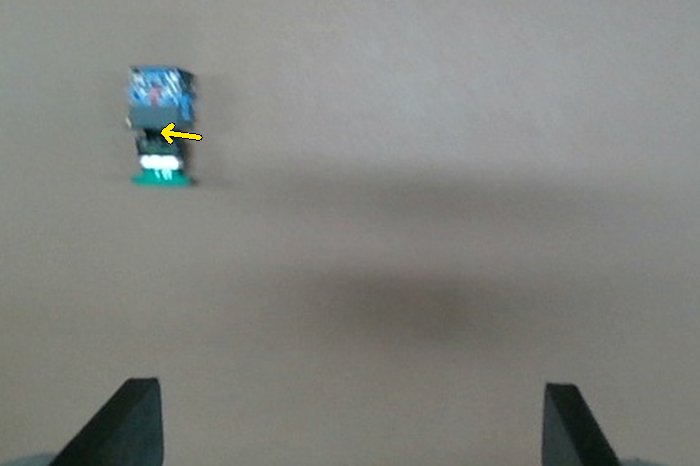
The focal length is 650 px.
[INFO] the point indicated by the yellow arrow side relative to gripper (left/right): left
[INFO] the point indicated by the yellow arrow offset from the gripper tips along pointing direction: 0.28m
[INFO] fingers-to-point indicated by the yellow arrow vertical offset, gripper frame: up 0.05m
